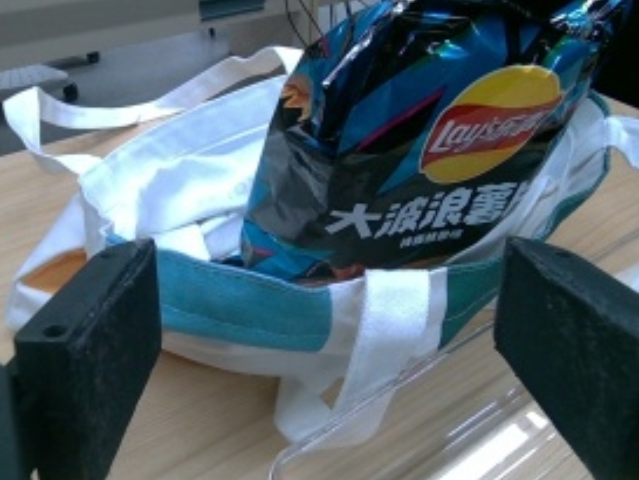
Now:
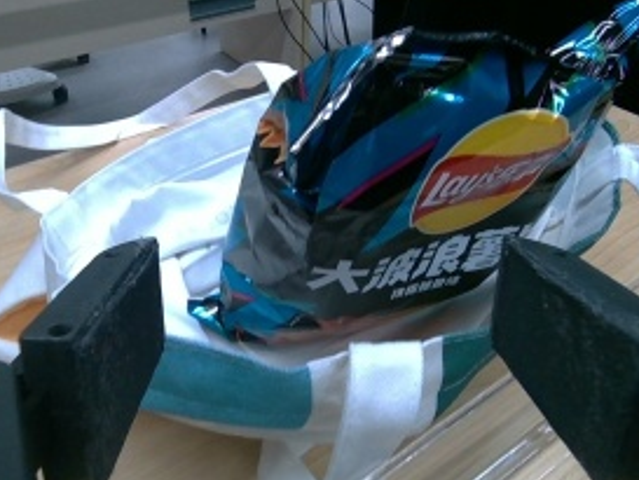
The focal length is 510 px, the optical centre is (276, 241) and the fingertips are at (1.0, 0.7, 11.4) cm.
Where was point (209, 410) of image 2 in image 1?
[239, 331]
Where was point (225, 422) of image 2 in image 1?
[253, 344]
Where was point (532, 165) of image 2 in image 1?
[528, 120]
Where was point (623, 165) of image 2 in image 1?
[613, 134]
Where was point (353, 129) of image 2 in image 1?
[372, 79]
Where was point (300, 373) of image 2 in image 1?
[322, 293]
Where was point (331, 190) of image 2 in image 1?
[351, 134]
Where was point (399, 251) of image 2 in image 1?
[408, 198]
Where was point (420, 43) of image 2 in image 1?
[430, 2]
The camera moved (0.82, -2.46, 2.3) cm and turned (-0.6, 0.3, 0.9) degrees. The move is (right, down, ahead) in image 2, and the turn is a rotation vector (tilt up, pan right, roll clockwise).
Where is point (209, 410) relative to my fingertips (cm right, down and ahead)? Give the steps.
In image 1: (239, 331)
Lens distortion: small
Corrected for the turn = (239, 331) rotated by (0.6, -0.3, -0.9) degrees = (238, 326)
Parallax in y = 326 - 410 = -84 px
Pixels from centre = 326 - 241 = 85 px
Depth = (focal length * move down - pixels from centre * move ahead) / parallax = (510 * (-2.46) - 85 * 2.3) / (-84) = (-1254.6 - 195.5) / (-84) = -1450.1 / (-84) = 17.3 cm
Right of the camera = (x - centre x) * depth / focal length = (209 - 276) * 17.3 / 510 = -2.3 cm
Down from the camera = (y - centre y) * depth / focal length = (410 - 241) * 17.3 / 510 = 5.7 cm
Offset = (right, down, depth) - fingertips = (-2.3, 5.7, 17.3) - (1.0, 0.7, 11.4) = (-3.3, 5.0, 5.9) cm
Between the fingers? no
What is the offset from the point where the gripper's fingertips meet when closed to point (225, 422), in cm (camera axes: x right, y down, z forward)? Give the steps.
In image 1: (253, 344)
Lens distortion: small
Corrected for the turn = (253, 344) rotated by (0.6, -0.3, -0.9) degrees = (252, 339)
Parallax in y = 339 - 422 = -83 px
Pixels from centre = 339 - 241 = 98 px
Depth = (focal length * move down - pixels from centre * move ahead) / parallax = (510 * (-2.46) - 98 * 2.3) / (-83) = (-1254.6 - 225.4) / (-83) = -1480 / (-83) = 17.8 cm
Right of the camera = (x - centre x) * depth / focal length = (225 - 276) * 17.8 / 510 = -1.8 cm
Down from the camera = (y - centre y) * depth / focal length = (422 - 241) * 17.8 / 510 = 6.3 cm
Offset = (right, down, depth) - fingertips = (-1.8, 6.3, 17.8) - (1.0, 0.7, 11.4) = (-2.8, 5.6, 6.4) cm
Between the fingers? no
